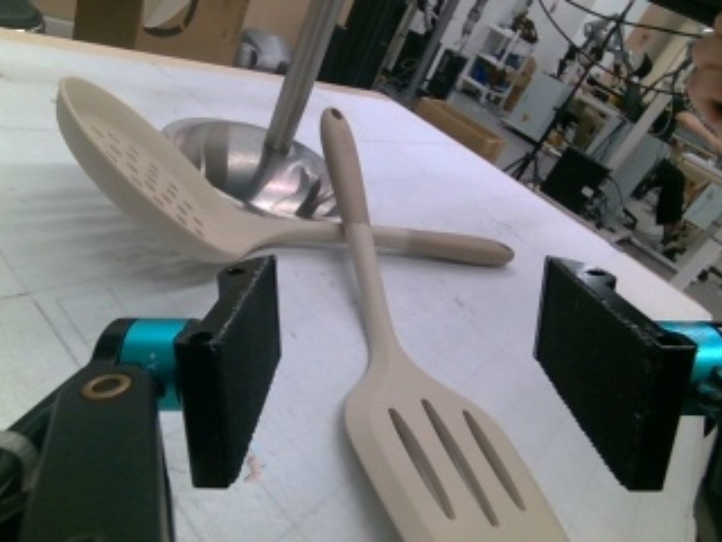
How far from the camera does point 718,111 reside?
0.296 metres

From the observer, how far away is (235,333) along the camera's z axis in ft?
0.251

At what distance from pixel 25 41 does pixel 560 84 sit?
4.851 m

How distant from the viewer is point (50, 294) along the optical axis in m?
0.184

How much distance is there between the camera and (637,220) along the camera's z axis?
3494 mm

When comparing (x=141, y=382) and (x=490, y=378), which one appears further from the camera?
(x=490, y=378)

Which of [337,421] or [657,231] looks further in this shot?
[657,231]

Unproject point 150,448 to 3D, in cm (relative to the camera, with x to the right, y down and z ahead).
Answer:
(-2.4, 2.0, 5.5)

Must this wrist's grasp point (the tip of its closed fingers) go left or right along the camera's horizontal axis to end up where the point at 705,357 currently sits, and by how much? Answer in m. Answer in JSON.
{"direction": "right", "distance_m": 0.041}

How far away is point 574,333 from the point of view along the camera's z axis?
8.9 cm

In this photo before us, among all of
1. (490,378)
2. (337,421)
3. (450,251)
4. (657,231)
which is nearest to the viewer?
(337,421)

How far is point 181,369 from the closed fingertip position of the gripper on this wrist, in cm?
5.7

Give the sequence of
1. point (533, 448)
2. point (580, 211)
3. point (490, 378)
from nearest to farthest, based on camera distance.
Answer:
point (533, 448) < point (490, 378) < point (580, 211)

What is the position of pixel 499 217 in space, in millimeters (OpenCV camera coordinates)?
(142, -54, 500)

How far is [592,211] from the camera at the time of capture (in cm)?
305.2

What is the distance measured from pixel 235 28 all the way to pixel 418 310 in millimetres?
1988

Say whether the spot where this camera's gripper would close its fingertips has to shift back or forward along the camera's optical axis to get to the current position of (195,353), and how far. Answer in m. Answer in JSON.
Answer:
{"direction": "back", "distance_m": 0.044}

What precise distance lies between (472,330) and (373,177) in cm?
19.5

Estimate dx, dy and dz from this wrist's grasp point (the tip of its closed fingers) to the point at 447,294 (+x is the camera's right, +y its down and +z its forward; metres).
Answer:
(0.046, 0.008, 0.203)

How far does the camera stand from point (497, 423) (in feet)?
0.769

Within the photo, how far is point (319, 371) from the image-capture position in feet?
0.697

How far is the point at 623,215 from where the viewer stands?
11.031 ft

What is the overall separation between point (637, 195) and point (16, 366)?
154.44 inches

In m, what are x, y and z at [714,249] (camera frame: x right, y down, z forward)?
(1.940, -0.118, 2.657)

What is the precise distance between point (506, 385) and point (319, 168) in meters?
0.205

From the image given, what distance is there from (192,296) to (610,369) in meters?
0.179
